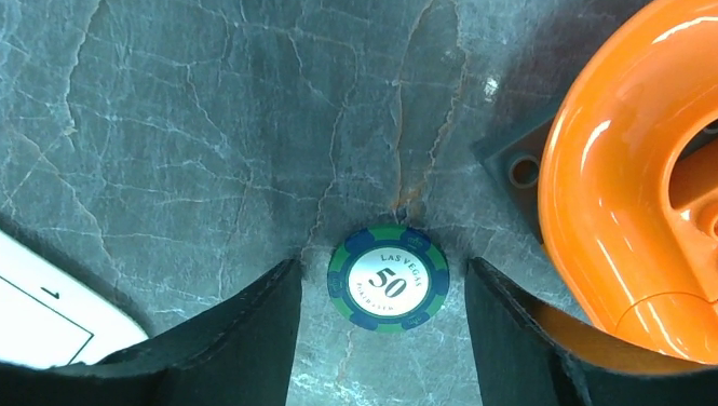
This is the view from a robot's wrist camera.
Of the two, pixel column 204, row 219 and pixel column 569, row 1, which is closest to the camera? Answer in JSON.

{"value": "pixel column 569, row 1"}

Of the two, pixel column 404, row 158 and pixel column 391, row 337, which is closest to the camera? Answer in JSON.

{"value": "pixel column 404, row 158"}

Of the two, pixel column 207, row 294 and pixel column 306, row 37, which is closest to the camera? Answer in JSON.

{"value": "pixel column 306, row 37"}

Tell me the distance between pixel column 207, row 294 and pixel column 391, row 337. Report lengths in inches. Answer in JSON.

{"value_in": 2.5}

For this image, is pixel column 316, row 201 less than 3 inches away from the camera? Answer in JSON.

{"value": false}

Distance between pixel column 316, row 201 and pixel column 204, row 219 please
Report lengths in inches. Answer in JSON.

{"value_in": 1.4}

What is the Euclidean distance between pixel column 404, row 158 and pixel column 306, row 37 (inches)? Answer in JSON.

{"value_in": 1.7}

